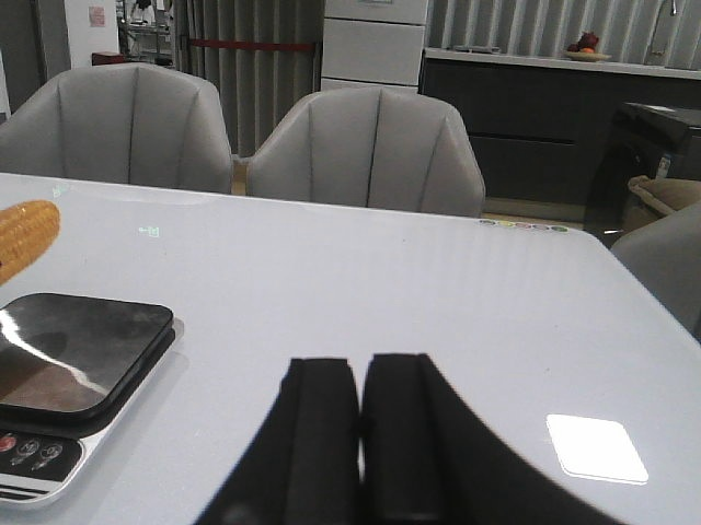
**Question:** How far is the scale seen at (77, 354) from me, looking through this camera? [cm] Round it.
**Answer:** Maybe 39cm.

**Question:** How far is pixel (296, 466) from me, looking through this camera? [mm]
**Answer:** That's 81mm.

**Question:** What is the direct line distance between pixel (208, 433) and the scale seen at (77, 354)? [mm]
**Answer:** It's about 111mm.

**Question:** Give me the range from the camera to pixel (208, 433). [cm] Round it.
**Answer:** Pixel (208, 433) sits about 38cm away.

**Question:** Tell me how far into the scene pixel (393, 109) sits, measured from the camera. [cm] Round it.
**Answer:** Roughly 115cm.

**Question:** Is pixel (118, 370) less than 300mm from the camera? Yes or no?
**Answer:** no

